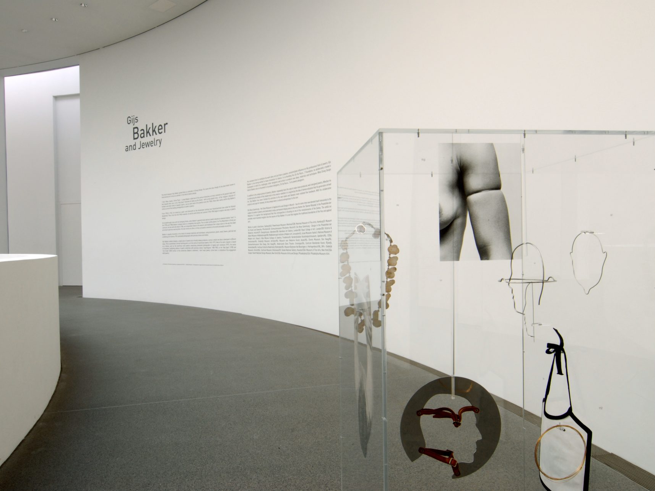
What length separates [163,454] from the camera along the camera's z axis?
7.81 ft

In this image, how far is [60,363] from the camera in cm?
401

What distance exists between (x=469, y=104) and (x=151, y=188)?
6.45 meters

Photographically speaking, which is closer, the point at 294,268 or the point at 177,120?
the point at 294,268

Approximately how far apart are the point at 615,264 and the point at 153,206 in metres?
7.95

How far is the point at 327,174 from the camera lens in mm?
5365

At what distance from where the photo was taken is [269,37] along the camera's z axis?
6.27m

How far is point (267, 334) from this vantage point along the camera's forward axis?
211 inches

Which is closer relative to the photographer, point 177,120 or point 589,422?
point 589,422

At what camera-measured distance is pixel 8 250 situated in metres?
11.1

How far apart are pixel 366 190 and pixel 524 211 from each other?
0.52m

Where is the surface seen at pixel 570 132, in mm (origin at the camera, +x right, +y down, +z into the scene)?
(771, -360, 1536)

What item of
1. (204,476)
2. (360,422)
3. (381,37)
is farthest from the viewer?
(381,37)

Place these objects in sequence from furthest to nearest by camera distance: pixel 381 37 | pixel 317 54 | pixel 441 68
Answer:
pixel 317 54 → pixel 381 37 → pixel 441 68

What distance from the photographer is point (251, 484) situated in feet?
6.76

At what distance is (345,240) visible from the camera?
190cm

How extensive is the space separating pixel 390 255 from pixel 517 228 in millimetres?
426

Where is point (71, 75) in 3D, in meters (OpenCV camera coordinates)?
(-6.25, -4.15, 11.55)

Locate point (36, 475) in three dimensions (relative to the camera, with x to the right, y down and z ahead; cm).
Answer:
(-133, 105, 215)

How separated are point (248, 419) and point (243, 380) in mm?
810

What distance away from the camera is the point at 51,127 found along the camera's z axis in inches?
458

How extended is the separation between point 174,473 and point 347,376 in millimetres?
912

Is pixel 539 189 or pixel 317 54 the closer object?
pixel 539 189
